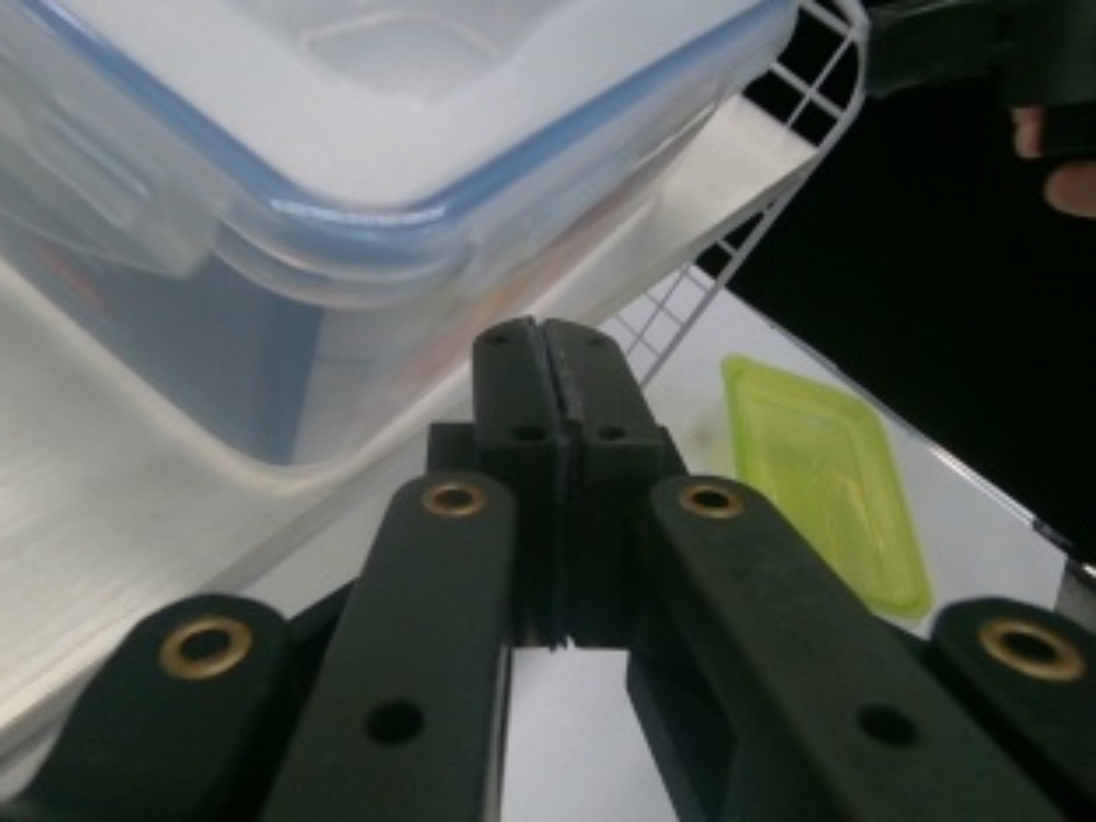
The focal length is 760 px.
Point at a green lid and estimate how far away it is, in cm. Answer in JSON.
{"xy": [814, 456], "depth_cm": 43.5}
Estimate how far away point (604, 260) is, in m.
0.215
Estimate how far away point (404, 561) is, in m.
0.066
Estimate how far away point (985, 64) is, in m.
0.222
